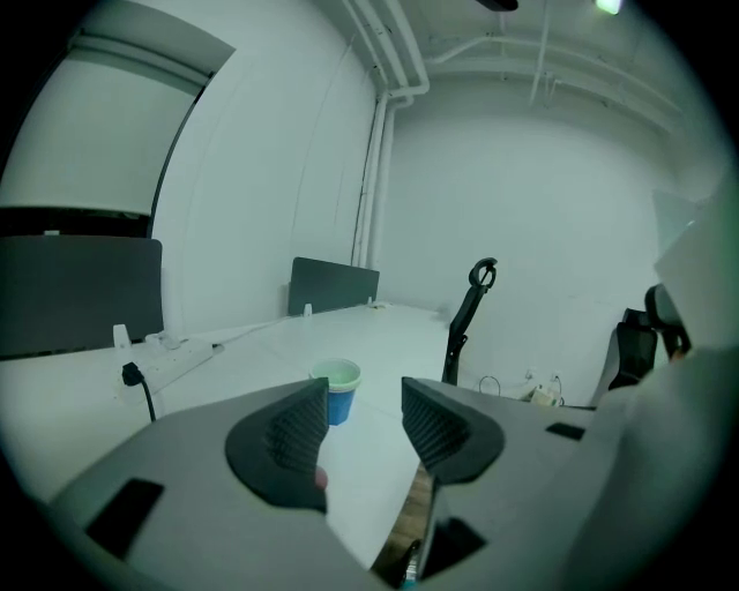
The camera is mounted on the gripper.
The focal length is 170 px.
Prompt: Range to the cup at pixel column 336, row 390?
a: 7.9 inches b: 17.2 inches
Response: a

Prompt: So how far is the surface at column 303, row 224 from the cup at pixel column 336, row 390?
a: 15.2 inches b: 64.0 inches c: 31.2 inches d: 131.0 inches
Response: c

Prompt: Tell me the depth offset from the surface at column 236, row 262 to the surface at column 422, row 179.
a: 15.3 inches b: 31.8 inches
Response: b

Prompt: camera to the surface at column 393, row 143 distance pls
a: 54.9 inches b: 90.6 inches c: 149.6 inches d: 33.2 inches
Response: a

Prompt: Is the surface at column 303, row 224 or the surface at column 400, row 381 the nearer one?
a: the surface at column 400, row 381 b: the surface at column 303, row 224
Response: a

